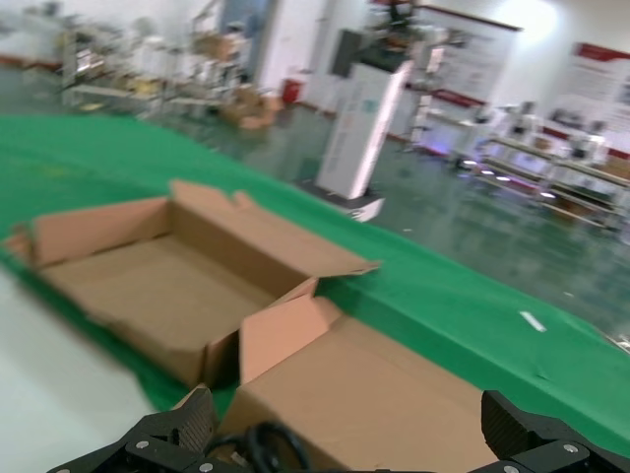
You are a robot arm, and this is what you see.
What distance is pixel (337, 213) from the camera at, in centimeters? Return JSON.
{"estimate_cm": 80.3}
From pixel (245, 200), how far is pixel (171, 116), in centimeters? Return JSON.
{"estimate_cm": 421.5}
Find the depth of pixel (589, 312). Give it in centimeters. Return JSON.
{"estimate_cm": 283.3}
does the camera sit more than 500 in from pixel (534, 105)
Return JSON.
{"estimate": false}
